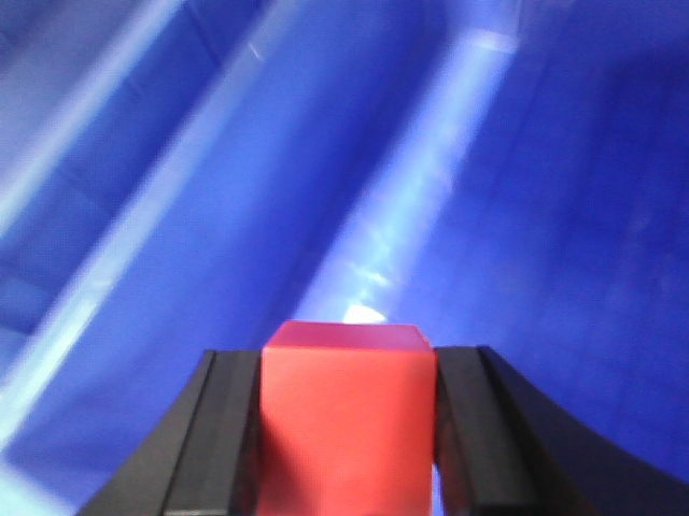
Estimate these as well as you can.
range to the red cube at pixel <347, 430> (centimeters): 10.4
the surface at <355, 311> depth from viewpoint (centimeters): 39.2
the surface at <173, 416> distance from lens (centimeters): 8.8
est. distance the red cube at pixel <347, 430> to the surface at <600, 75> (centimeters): 44.4
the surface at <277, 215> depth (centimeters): 37.0
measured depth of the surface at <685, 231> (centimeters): 38.2
